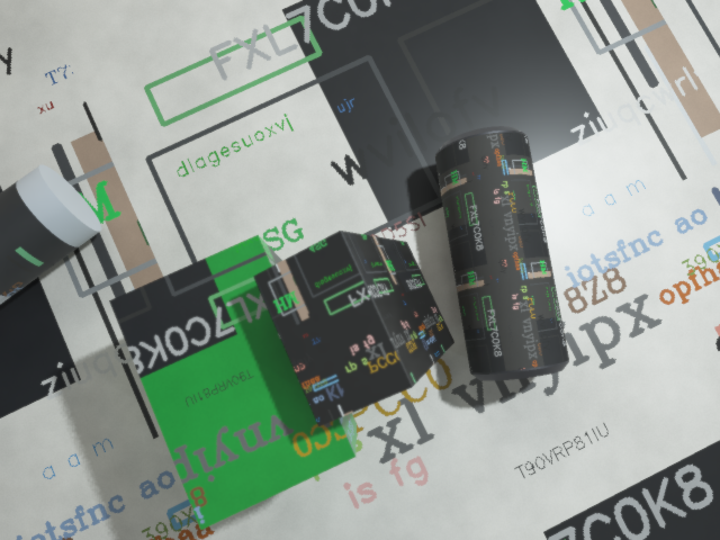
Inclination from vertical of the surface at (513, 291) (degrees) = 83
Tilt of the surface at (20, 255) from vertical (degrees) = 41
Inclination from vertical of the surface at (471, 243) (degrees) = 45
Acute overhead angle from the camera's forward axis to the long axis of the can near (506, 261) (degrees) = 9
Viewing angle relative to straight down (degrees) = 7
